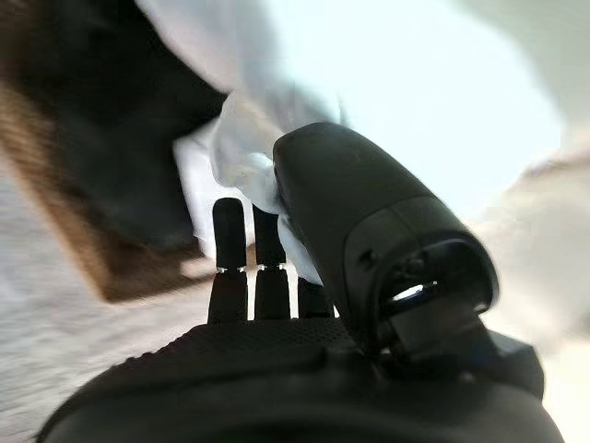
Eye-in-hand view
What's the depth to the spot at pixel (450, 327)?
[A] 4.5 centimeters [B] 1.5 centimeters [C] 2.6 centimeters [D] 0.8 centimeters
A
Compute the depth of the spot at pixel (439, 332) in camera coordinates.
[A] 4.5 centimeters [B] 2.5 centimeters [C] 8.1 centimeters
A
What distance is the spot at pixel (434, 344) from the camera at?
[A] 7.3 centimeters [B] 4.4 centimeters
B
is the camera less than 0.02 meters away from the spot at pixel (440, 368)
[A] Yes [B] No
B
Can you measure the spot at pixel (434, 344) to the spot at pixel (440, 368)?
0.4 centimeters
